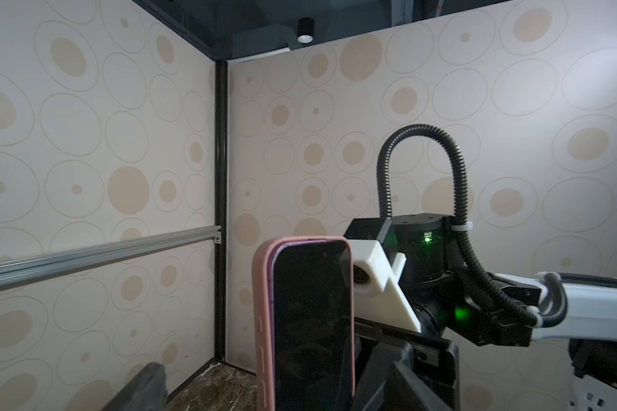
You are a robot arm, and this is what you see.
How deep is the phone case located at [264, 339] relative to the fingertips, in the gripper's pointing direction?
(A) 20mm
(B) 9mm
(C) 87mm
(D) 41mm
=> A
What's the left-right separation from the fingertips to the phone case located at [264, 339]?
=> 3mm left
